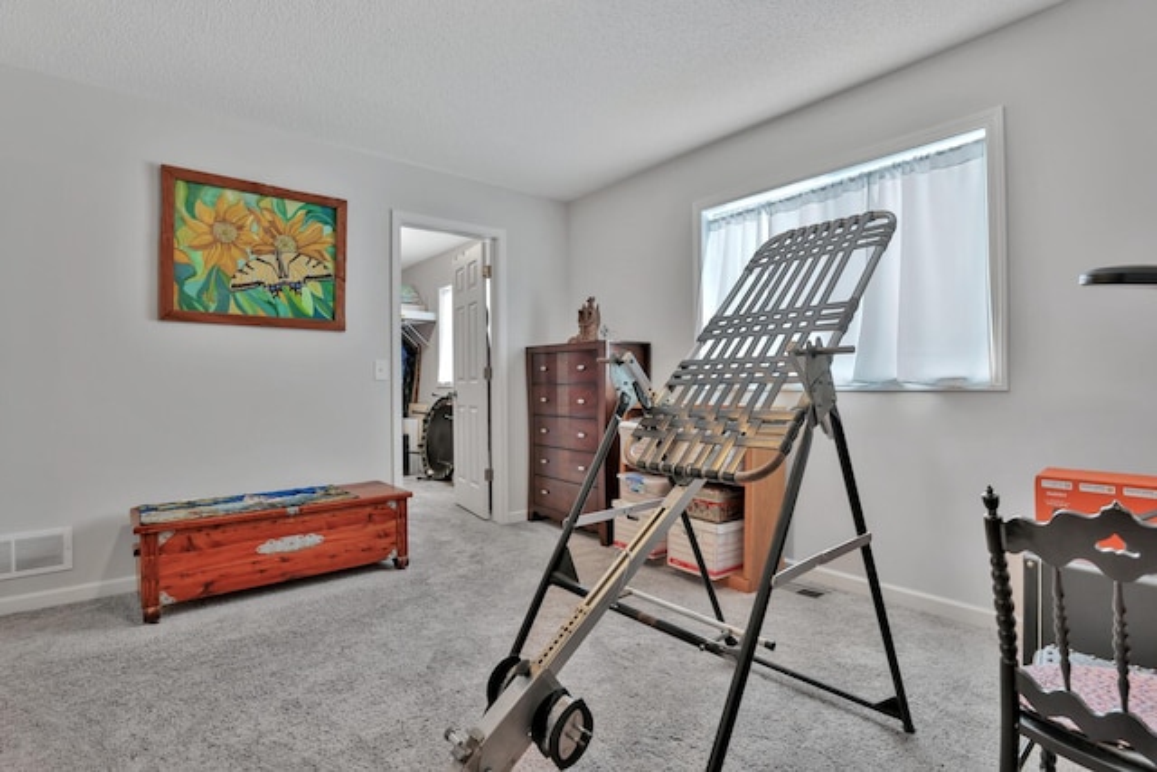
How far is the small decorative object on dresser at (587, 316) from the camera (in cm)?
418.0
